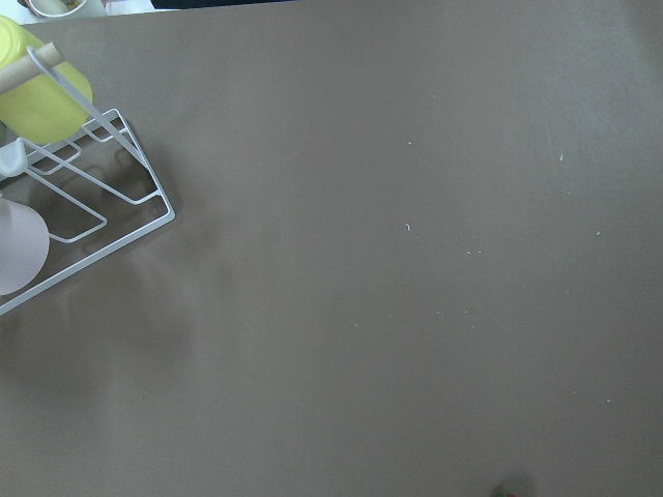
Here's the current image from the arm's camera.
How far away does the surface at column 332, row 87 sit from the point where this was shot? 19.6 in
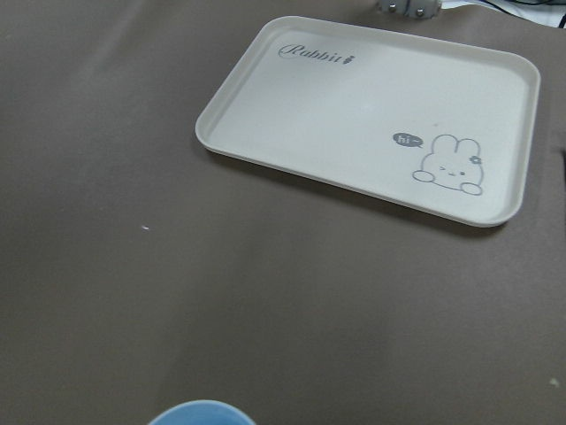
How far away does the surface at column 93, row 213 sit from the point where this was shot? 14.9 in
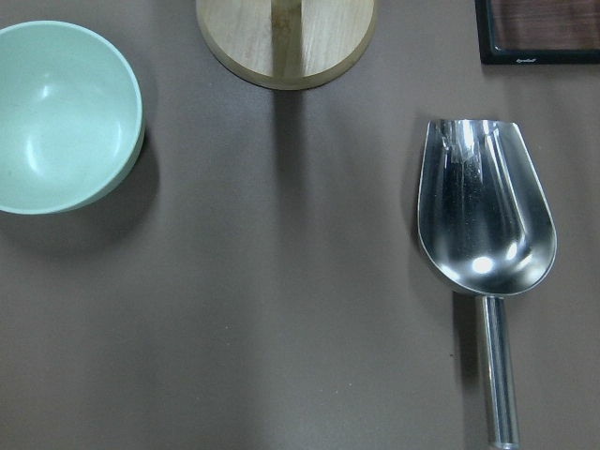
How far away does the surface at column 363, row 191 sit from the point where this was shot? 13.6 in
